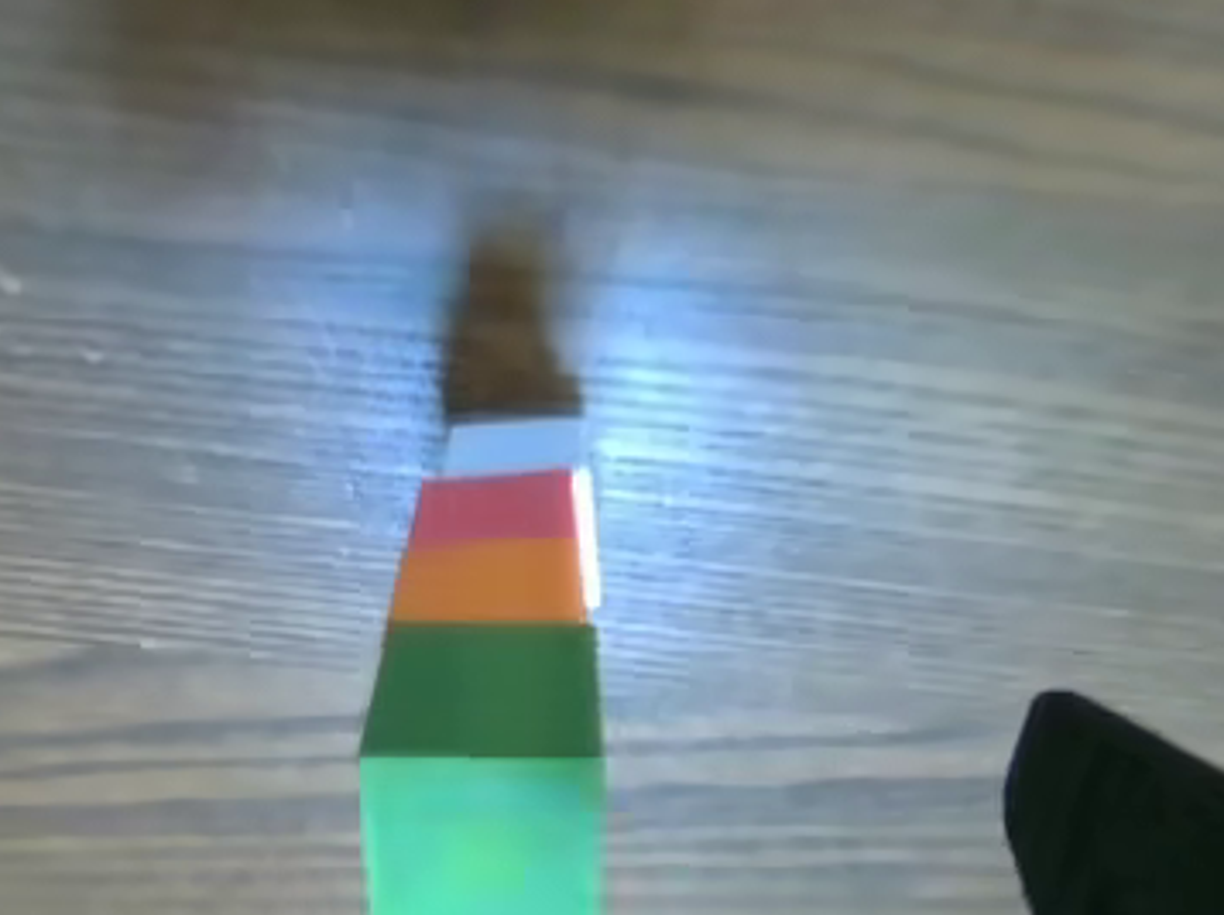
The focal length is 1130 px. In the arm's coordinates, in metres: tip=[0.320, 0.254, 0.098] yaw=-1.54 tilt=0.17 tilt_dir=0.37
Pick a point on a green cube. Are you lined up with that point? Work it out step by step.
Green cube: pixel (481, 827)
Where the gripper would land: (510, 355)
Offset right in the image ≈ 0.001 m
Offset up in the image ≈ -0.024 m
Image right, in the arm's axes = (cos(yaw), sin(yaw)) = (cos(-1.54), sin(-1.54)) = (0.031, -1.000)
Image up, in the arm's axes = (-sin(yaw), cos(yaw)) = (1.000, 0.031)
Move = offset right × image right + offset up × image up = 0.001 × (0.031, -1.000) + (-0.024) × (1.000, 0.031) = (-0.024, -0.002) m
Goal = tip + move = (0.320, 0.254) + (-0.024, -0.002) = (0.296, 0.252) m
Distance to move = √((-0.024)² + (-0.002)²) = 0.024 m
Lined up (within 0.02 m)? 0.024 ≥ 0.02, so no
